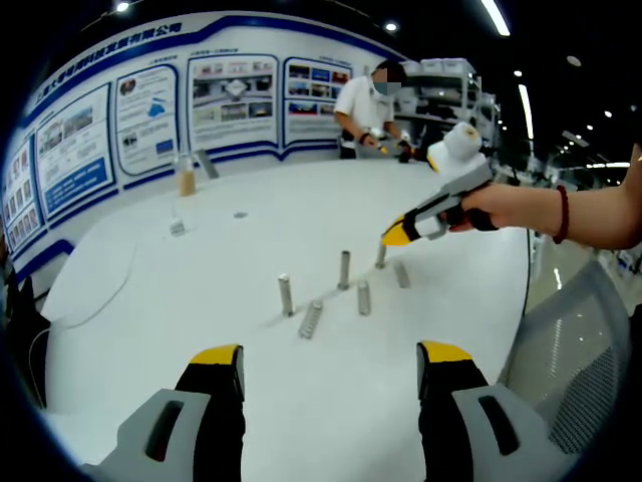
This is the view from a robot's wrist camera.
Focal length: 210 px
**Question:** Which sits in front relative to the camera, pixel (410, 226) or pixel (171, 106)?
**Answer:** Pixel (410, 226).

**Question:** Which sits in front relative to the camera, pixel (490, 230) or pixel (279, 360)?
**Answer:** Pixel (279, 360).

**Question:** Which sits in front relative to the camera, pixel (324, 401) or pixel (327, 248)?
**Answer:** Pixel (324, 401).

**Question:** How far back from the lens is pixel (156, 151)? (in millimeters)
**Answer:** 1386 mm.

